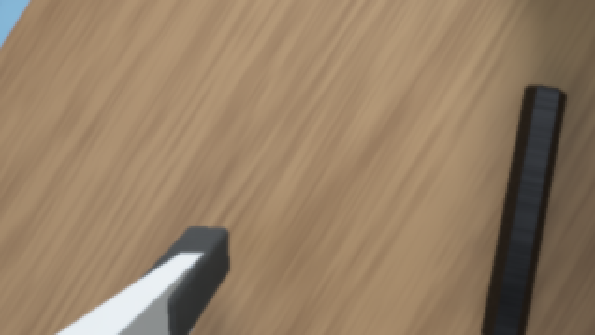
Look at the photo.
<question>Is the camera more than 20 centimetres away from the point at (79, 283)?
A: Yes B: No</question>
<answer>B</answer>
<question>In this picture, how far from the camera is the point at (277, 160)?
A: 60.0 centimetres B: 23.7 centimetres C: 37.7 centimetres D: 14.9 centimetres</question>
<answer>D</answer>
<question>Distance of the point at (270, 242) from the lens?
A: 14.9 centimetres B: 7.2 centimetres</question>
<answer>A</answer>
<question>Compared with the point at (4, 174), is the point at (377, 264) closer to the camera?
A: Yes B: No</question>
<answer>A</answer>
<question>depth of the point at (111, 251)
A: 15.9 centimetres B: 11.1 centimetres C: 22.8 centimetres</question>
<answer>A</answer>
